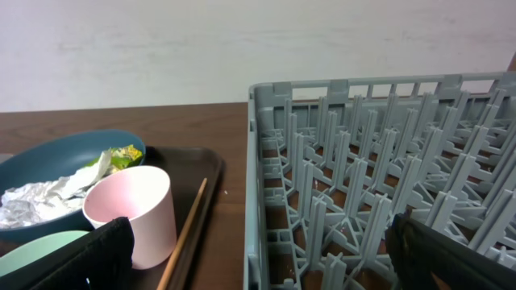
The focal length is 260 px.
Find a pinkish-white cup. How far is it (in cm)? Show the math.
Pixel: (131, 194)
Edges: (107, 176), (174, 246)
Size in the image = sqrt((174 - 107)**2 + (246 - 176)**2) = 97 px
Physical size ~ 9.8 cm
Distance = focal length * physical size / size in the image = 260 * 9.8 / 97 = 26.3 cm
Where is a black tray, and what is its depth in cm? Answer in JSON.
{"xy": [190, 164], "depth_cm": 41.4}
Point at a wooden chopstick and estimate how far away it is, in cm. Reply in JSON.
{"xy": [171, 265], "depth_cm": 26.1}
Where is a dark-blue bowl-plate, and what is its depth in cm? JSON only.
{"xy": [51, 161], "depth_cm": 39.3}
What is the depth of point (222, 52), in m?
0.560
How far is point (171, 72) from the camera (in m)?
0.584
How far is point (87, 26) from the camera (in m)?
0.532
